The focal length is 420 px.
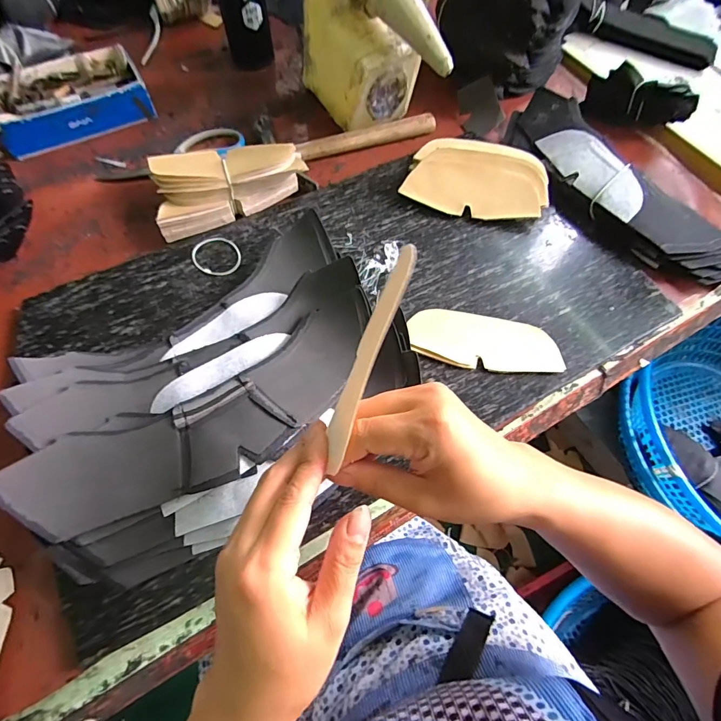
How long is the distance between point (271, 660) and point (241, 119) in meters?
0.623

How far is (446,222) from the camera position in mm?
510

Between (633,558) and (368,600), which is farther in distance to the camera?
(368,600)

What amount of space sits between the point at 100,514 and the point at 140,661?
0.401ft

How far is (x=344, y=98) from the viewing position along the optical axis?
1.771 ft

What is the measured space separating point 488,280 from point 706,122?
1.537ft

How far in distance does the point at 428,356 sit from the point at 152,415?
0.869 ft

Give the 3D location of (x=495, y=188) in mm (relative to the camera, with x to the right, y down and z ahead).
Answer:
(162, -205, 496)

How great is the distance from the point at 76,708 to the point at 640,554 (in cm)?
42.0

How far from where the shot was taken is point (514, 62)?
0.554 metres

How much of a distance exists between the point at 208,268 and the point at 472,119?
1.403 feet

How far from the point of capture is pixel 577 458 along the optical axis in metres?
1.095

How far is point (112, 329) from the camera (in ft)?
1.415

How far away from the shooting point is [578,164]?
0.518 meters

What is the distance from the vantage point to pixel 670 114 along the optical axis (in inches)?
22.29

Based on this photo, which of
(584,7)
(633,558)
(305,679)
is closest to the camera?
(305,679)

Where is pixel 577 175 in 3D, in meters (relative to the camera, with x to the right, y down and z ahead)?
(0.268, -0.229, 0.514)

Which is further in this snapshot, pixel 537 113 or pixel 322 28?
pixel 537 113

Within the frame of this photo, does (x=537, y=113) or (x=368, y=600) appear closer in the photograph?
(x=368, y=600)

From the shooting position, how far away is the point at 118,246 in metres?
0.494

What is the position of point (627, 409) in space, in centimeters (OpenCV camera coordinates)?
(51.4, 9.4, 79.9)

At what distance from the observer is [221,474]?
1.076 feet

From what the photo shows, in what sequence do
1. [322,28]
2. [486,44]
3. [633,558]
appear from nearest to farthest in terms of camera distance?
[633,558] < [322,28] < [486,44]
